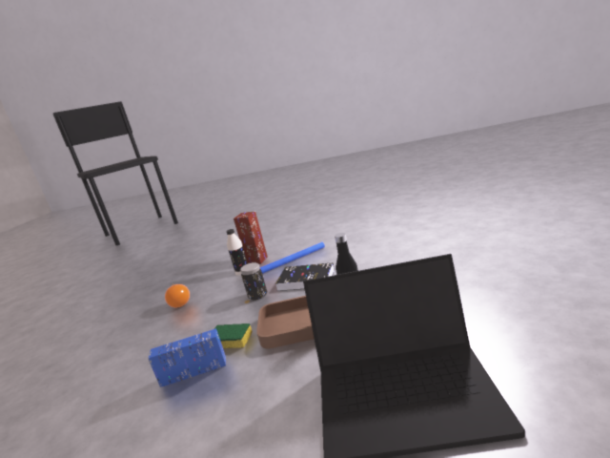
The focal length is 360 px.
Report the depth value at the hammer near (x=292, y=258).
144.4 centimetres
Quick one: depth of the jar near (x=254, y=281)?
119.1 centimetres
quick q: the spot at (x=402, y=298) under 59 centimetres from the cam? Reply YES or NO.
NO
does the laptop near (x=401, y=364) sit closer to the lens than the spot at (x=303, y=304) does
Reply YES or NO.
YES
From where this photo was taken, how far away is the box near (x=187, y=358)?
89.4 centimetres
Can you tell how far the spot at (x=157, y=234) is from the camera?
231.6 centimetres
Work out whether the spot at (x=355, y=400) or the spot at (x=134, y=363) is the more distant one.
the spot at (x=134, y=363)
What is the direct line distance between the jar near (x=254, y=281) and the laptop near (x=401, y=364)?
56.7 centimetres
